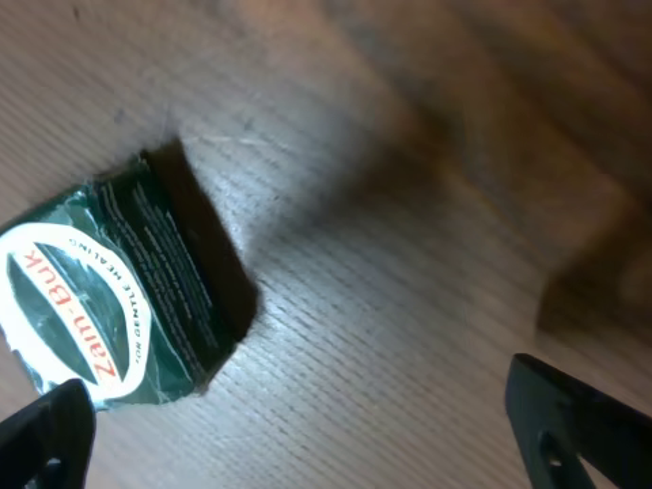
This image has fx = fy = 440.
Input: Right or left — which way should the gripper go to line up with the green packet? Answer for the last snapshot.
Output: Left.
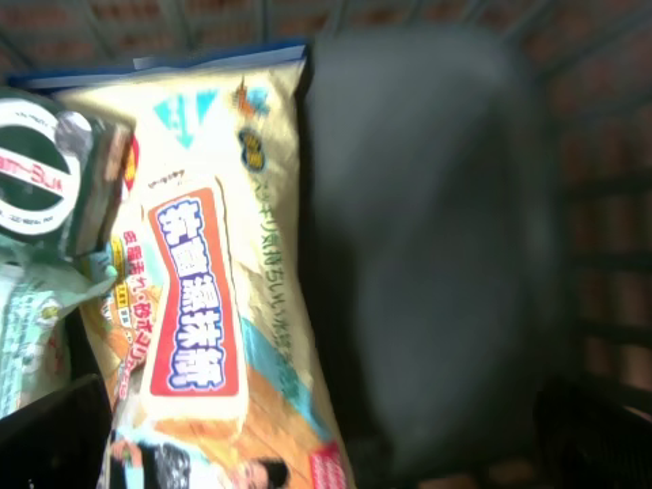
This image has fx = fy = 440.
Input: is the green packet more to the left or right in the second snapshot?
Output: Left.
